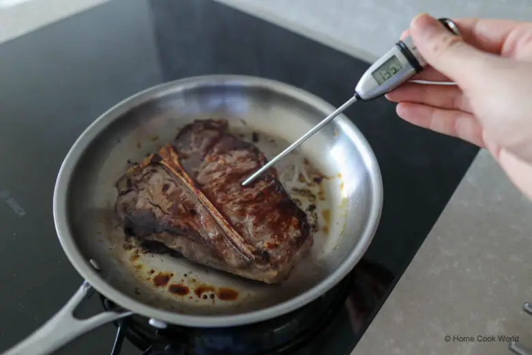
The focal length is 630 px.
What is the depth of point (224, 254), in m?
0.493
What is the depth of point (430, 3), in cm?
62.9
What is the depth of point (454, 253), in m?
0.501
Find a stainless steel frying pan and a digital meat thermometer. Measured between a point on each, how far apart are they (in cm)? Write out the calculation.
Stainless steel frying pan: pixel (178, 280), depth: about 48.3 cm
Digital meat thermometer: pixel (371, 86), depth: about 48.5 cm
Difference in the image plane: about 21.0 cm
Depth difference = 48.5 - 48.3 = 0.2 cm
Distance = sqrt(difference in the image plane^2 + depth difference^2) = sqrt(21.0^2 + 0.2^2) = 21.0 cm
